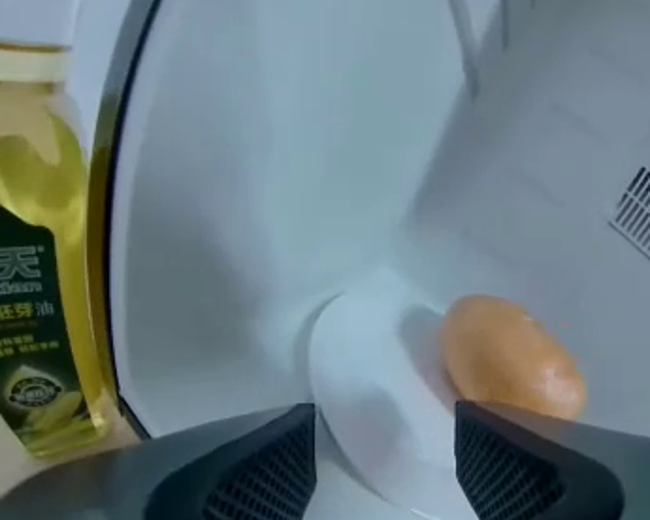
Q: The orange food near (511, 357) closer than pixel (479, 155)?
A: Yes
Q: How far are the orange food near (511, 357) and pixel (505, 200) from each other?
A: It's about 0.119 m.
Q: What's the range from the camera to pixel (532, 72)?
A: The camera is 0.142 m from pixel (532, 72).
Q: Compute the depth of pixel (500, 140) in camera coordinates.
A: Approximately 0.166 m.
Q: Are the camera and pixel (534, 155) less than 0.11 m apart?
A: No
Q: Estimate the distance from the camera to pixel (505, 200).
A: That's 0.174 m.
